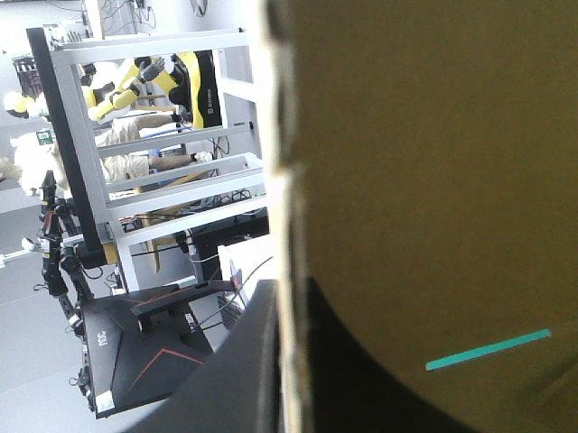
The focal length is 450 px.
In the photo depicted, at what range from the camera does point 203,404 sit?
6.5cm

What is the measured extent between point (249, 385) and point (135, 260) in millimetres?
2089

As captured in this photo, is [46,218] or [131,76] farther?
[131,76]

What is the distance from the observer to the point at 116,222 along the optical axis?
6.144 feet

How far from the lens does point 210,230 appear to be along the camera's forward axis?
2124 mm

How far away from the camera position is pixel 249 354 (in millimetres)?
80

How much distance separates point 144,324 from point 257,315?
1.64 m

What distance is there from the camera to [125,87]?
3.10 metres

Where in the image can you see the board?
(433, 162)

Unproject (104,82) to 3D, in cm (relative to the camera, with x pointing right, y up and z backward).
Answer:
(-128.1, 79.2, -318.5)

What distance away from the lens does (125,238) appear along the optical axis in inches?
73.48

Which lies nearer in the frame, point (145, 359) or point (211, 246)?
point (145, 359)

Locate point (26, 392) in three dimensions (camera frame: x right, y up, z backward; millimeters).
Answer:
(-1492, -1150, -2600)

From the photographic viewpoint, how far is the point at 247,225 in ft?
7.09

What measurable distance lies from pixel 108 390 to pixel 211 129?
6.376 ft

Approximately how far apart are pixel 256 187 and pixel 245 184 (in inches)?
4.92

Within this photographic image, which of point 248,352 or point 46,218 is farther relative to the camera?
point 46,218

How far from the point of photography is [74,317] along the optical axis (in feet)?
6.03
